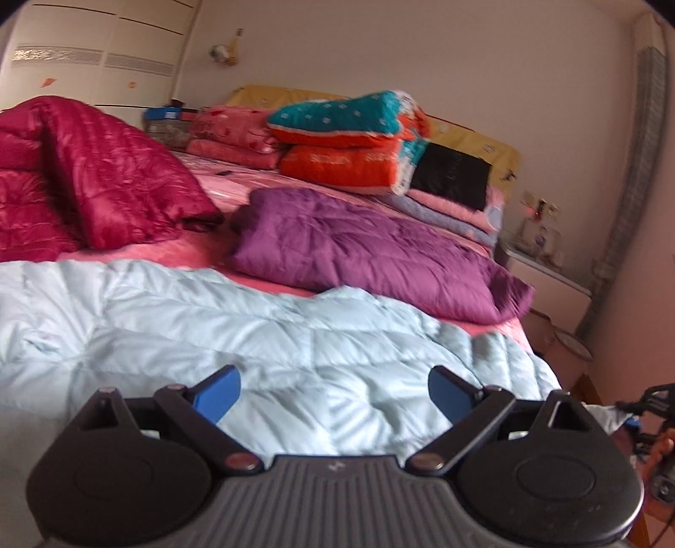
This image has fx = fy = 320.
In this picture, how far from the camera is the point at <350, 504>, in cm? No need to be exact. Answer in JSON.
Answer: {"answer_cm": 5}
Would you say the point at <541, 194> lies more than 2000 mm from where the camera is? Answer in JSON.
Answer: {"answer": false}
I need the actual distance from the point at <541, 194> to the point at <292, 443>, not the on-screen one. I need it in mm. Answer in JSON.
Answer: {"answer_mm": 1904}
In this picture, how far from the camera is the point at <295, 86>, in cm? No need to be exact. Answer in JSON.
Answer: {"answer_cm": 177}
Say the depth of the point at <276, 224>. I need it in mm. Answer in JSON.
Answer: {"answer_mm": 385}
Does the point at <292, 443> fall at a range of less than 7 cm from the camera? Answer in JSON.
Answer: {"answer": false}
